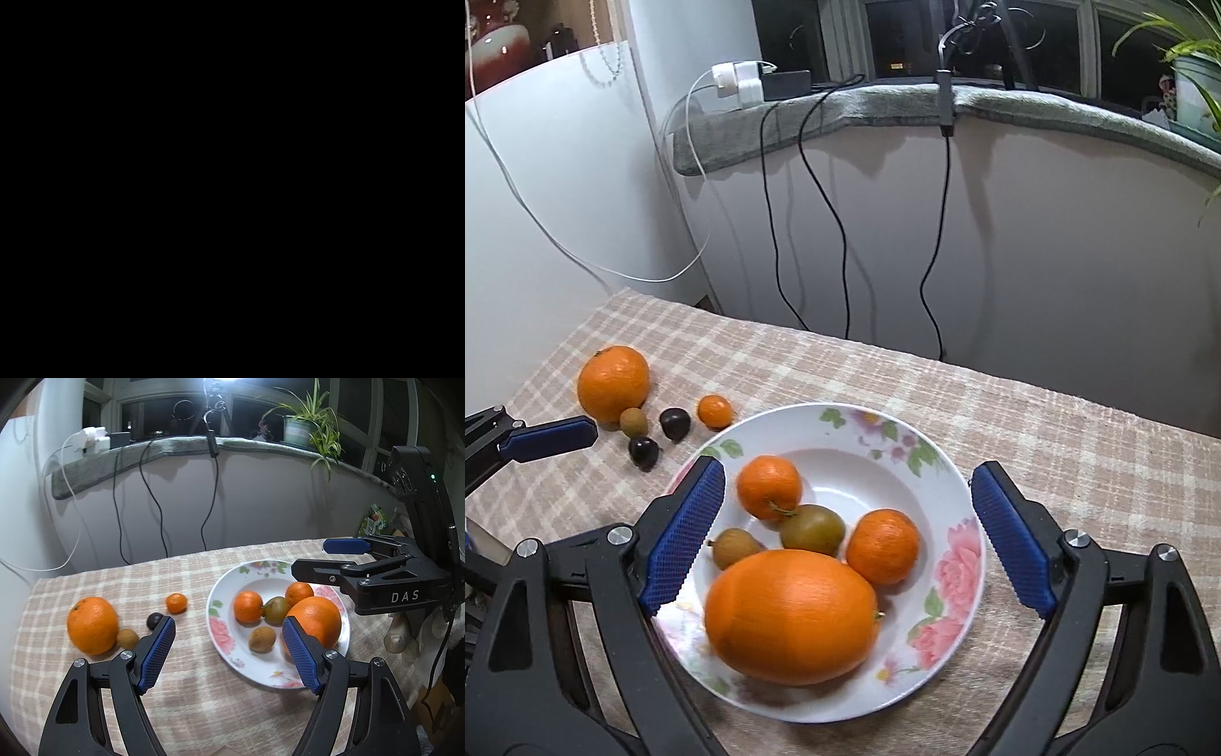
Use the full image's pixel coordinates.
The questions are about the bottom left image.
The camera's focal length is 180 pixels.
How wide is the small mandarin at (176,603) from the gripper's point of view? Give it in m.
0.028 m
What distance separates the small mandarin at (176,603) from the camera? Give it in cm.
21.1 cm
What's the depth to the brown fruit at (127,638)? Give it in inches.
6.5 in
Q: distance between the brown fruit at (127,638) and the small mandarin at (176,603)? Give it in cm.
7.5 cm
